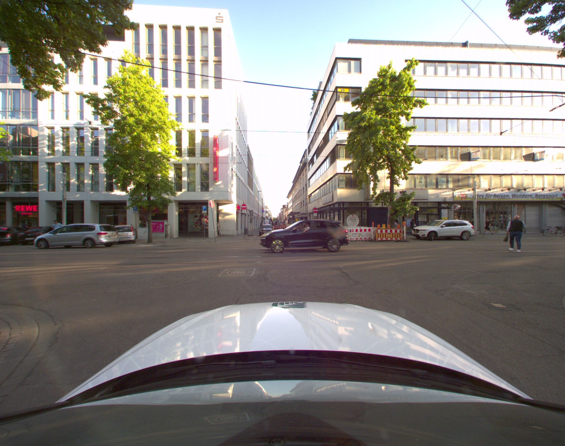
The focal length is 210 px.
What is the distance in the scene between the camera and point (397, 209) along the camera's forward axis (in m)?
18.7

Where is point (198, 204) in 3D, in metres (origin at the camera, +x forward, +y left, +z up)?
(24.91, 10.41, 1.98)

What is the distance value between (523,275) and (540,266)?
2224mm

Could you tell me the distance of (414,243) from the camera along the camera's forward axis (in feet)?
48.3

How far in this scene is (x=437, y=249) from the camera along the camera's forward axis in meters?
11.4

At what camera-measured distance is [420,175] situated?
2360 cm

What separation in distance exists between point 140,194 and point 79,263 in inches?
435

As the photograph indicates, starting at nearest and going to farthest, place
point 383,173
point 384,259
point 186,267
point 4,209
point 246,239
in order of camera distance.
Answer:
point 186,267 → point 384,259 → point 246,239 → point 383,173 → point 4,209

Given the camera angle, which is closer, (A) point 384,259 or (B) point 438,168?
(A) point 384,259

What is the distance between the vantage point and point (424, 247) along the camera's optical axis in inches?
486

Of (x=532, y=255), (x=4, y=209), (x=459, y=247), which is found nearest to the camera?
(x=532, y=255)

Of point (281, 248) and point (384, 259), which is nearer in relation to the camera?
point (384, 259)

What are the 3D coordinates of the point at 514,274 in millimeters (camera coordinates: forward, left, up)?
(6014, -6473, -1492)

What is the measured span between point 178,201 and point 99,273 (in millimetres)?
17064

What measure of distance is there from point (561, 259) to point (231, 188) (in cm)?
2251

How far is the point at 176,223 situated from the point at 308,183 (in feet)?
85.9

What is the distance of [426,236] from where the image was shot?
17.8 m

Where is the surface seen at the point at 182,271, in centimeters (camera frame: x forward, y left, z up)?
(660, 326, -155)

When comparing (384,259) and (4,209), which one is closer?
(384,259)

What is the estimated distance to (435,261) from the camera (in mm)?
8166

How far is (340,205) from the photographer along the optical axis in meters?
22.8

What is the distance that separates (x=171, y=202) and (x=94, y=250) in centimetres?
634

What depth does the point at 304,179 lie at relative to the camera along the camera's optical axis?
47413 mm
